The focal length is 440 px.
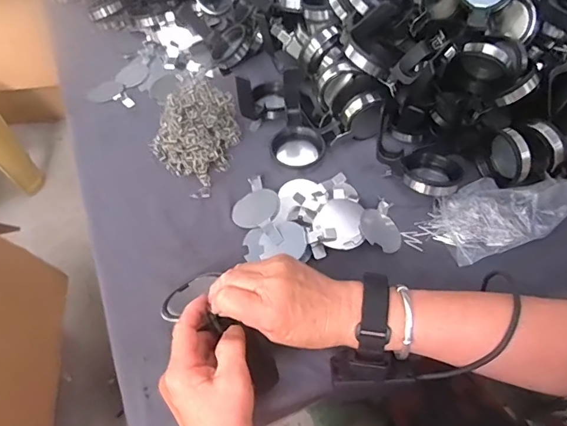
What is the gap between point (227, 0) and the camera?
82.9 centimetres

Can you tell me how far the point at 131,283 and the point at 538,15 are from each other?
56.0 cm

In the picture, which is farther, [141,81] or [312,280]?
[141,81]

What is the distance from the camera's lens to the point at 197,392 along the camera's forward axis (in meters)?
0.333

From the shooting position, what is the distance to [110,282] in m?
0.477

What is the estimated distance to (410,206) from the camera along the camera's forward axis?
0.521m

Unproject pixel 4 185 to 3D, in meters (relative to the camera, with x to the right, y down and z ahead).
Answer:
(-0.767, -0.075, 1.232)

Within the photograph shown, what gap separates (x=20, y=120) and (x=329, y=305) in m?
1.522

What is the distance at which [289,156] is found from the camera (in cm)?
69.0

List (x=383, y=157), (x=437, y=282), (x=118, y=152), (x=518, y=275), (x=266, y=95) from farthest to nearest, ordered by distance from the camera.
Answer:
(x=518, y=275)
(x=266, y=95)
(x=118, y=152)
(x=383, y=157)
(x=437, y=282)

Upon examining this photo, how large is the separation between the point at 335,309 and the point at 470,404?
0.701 feet

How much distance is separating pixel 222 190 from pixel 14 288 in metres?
0.427

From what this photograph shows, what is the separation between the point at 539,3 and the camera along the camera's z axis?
515 mm

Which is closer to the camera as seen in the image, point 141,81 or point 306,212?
point 306,212

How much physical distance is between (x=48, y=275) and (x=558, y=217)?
791mm

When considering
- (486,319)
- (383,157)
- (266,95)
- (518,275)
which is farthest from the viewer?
(518,275)

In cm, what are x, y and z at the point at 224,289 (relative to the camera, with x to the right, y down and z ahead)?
(-4.7, 6.1, 35.5)

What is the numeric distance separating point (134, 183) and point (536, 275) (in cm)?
92.0

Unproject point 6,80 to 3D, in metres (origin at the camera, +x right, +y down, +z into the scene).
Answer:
(-0.782, -0.374, 1.265)

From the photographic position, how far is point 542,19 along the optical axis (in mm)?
516

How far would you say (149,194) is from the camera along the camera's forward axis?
21.90 inches

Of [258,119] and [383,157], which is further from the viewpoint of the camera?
[258,119]

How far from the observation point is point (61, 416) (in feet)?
2.782
